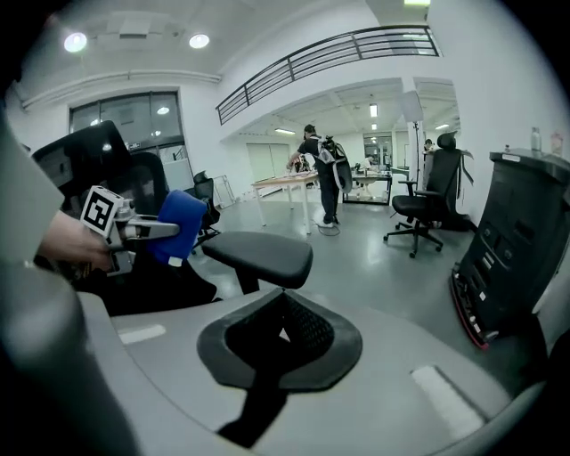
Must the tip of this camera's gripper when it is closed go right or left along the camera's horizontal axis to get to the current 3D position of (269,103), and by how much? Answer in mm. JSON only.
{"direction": "left", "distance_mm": 385}

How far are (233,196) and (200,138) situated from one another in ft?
7.78

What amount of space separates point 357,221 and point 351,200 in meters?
0.99

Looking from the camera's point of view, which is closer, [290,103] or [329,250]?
[329,250]

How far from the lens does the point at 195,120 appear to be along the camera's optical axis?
3282 millimetres

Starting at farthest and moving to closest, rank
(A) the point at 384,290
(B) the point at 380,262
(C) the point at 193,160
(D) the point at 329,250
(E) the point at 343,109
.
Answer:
1. (C) the point at 193,160
2. (E) the point at 343,109
3. (D) the point at 329,250
4. (B) the point at 380,262
5. (A) the point at 384,290

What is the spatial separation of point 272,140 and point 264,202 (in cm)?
382.0

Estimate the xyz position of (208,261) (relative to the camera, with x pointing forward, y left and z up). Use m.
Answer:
(1.617, 1.018, -0.527)

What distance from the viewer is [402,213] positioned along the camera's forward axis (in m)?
1.05

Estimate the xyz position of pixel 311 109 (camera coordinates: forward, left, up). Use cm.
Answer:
(294.1, -68.6, 299.6)

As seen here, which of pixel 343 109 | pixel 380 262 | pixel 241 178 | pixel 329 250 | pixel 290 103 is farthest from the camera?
pixel 241 178

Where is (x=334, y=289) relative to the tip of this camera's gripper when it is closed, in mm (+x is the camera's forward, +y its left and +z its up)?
(869, -397, -483)

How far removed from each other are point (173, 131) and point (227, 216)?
3.44 meters

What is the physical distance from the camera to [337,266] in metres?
1.19

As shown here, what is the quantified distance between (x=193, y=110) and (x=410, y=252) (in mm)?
6154

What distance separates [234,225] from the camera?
8.879 ft

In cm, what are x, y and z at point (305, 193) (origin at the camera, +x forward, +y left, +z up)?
(161.7, -23.9, 34.4)

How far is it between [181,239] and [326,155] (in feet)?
5.53

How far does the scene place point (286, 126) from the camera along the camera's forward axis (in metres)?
4.30

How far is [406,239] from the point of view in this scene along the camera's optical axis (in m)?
1.27

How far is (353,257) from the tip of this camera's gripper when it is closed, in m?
1.36

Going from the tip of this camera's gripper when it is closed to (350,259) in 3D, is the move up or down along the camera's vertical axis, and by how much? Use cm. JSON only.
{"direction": "down", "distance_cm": 32.1}

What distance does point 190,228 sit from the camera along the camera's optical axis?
246 mm

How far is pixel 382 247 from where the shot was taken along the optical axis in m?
1.27

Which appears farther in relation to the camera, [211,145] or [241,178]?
[241,178]

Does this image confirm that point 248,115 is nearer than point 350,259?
No

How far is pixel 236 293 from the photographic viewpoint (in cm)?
108.7
